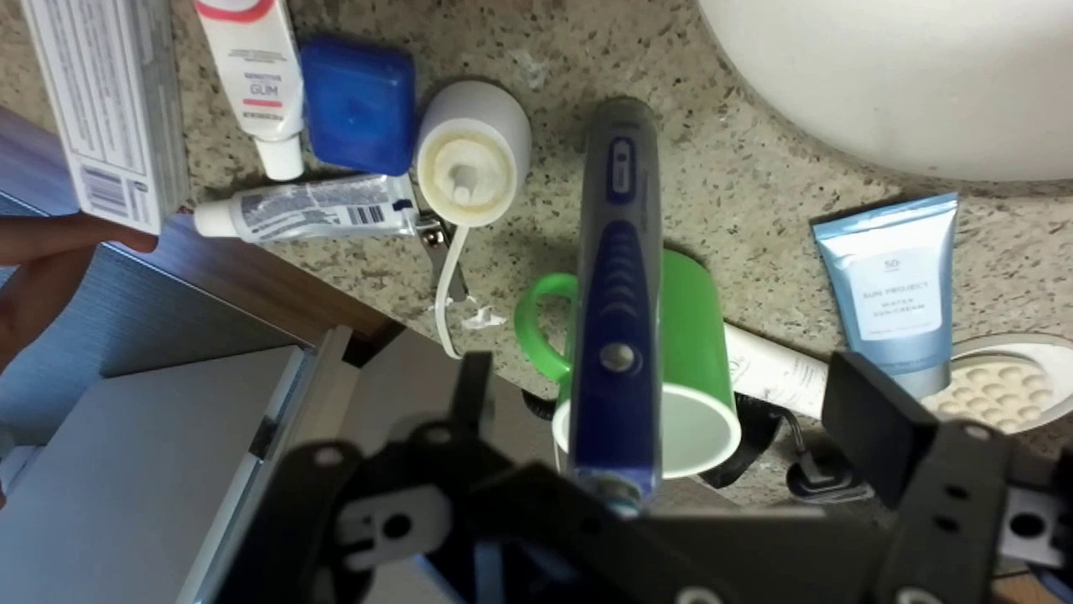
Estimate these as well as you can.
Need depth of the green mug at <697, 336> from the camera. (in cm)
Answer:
25.5 centimetres.
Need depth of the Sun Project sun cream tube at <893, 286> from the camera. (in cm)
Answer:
28.3 centimetres.
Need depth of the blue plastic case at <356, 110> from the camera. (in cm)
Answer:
23.6 centimetres.
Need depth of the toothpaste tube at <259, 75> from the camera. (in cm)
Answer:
23.6 centimetres.
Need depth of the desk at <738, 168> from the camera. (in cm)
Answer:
25.8 centimetres.
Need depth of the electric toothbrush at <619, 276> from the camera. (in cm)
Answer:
18.0 centimetres.
